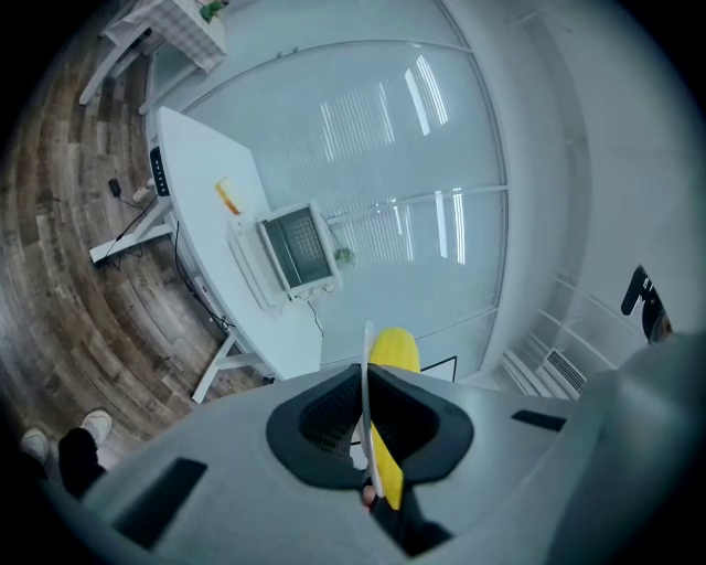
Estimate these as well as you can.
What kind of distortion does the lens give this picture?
Strong fisheye curvature with dark corners
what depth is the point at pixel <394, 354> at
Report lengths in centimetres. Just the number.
12.9
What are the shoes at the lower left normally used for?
They are worn to protect the feet while walking.
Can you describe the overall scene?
A wide-angle view shows a room with a wood-look floor, a white table and large glass panels reflecting ceiling lights. A boxy white appliance sits on the table, and a gripper with black jaws is in the foreground near a bright yellow object. Someone's legs and shoes are visible at the lower left.
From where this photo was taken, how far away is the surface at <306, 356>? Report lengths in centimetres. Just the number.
75.5
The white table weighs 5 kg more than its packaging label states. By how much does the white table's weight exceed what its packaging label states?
5 kg
